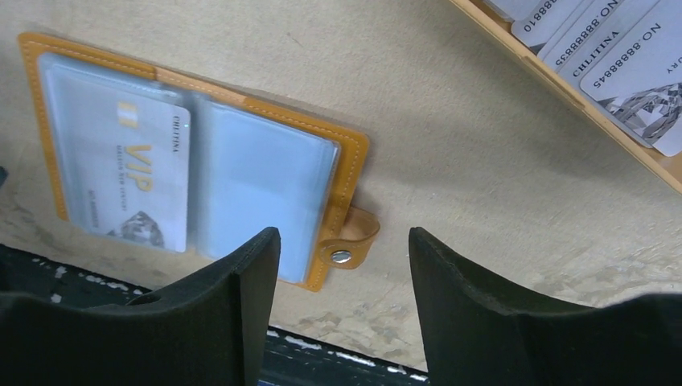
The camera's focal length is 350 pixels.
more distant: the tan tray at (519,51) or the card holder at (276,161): The card holder.
